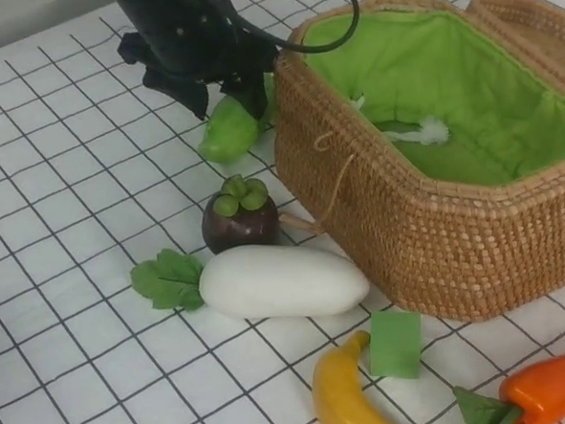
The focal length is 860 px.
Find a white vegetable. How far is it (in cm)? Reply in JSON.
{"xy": [263, 280], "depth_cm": 64.9}
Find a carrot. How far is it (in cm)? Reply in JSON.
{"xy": [553, 386], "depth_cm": 57.4}
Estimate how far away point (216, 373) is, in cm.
64.3
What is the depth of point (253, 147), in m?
0.816
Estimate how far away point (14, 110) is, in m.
0.889
